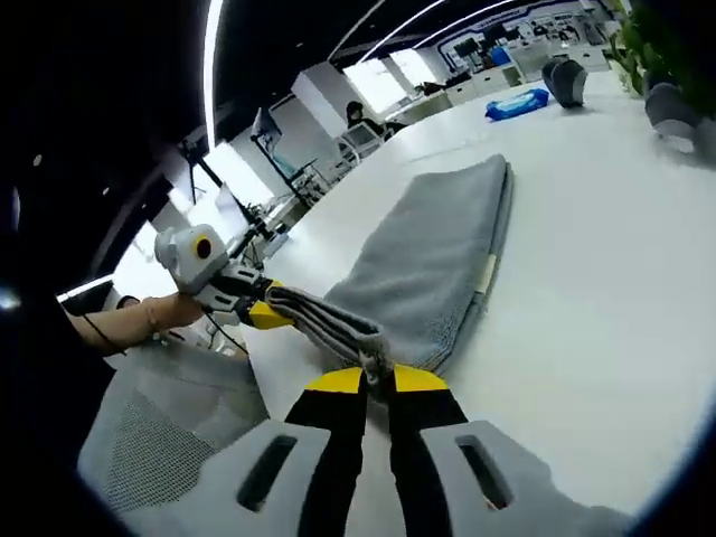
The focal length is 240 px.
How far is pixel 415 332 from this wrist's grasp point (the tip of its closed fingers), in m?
0.05

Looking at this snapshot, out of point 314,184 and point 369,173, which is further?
point 314,184

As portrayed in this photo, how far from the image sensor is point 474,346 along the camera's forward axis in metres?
0.15

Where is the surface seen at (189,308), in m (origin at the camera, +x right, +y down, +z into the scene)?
(-0.262, 0.068, 0.265)

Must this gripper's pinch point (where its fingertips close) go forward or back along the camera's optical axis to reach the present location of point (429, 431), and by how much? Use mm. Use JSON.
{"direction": "back", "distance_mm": 73}

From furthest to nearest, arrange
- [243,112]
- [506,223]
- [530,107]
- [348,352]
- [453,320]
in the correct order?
1. [243,112]
2. [530,107]
3. [506,223]
4. [453,320]
5. [348,352]

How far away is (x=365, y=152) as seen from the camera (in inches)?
116.56

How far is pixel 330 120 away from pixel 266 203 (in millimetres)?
2096

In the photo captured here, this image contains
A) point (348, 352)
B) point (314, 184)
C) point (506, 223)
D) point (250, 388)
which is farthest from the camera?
point (314, 184)

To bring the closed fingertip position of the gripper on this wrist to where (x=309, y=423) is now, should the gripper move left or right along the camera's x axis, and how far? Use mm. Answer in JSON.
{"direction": "left", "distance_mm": 30}

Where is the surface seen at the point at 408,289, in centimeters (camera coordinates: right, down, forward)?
(3.4, 2.4, 20.4)

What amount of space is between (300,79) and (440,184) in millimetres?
5017

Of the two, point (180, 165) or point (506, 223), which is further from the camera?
point (180, 165)

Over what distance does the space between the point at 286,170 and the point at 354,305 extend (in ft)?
6.71

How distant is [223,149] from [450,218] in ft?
16.84

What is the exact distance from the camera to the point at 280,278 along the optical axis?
1.780 feet

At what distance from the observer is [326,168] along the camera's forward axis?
4.42 meters

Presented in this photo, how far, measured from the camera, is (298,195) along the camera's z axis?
2.10 m

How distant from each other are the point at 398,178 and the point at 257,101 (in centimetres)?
473.9

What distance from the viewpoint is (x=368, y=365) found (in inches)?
4.54

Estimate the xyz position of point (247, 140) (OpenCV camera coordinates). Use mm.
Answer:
(-2533, -2509, 3962)

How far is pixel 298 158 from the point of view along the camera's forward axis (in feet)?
14.33

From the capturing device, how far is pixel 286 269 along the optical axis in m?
0.56

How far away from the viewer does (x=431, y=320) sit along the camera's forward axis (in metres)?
0.17

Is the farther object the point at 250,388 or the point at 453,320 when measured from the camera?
the point at 250,388

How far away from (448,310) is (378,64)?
675.6 cm

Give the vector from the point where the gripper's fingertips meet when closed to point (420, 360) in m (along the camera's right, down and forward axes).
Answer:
(0.023, 0.013, 0.022)
